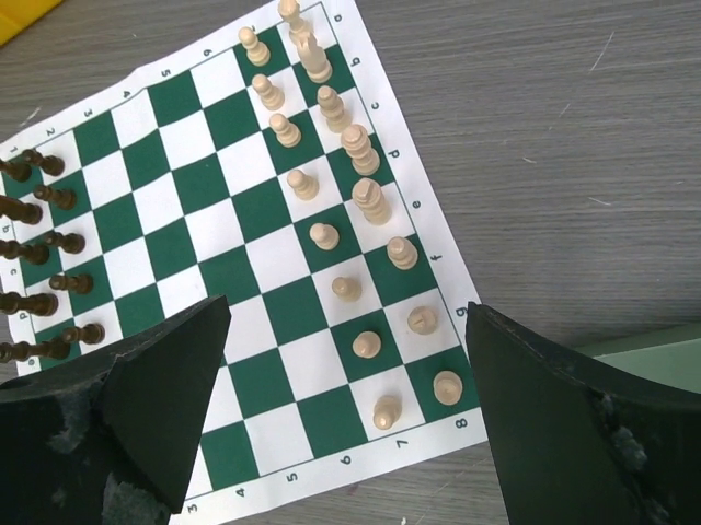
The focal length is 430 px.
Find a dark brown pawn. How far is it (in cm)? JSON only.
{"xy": [64, 199], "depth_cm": 32.6}
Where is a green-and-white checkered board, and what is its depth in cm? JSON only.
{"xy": [188, 213], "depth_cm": 30.8}
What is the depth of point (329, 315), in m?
0.276
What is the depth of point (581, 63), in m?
0.265
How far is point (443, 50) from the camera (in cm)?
28.4
